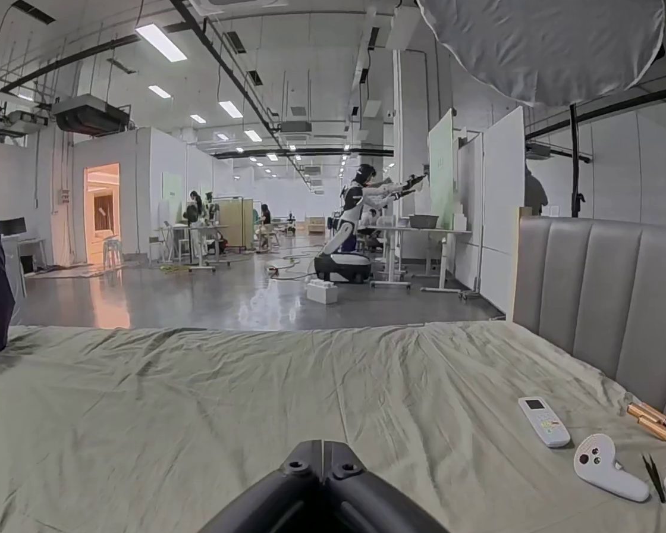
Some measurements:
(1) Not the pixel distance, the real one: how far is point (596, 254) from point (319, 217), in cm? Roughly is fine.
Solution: 674 cm
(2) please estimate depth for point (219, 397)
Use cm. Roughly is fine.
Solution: Maybe 58 cm.
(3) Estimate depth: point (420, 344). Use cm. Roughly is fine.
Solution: It's about 85 cm away.
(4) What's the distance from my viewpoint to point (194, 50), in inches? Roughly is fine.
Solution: I'd say 212 in.
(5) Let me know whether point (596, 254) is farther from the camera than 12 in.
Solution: yes
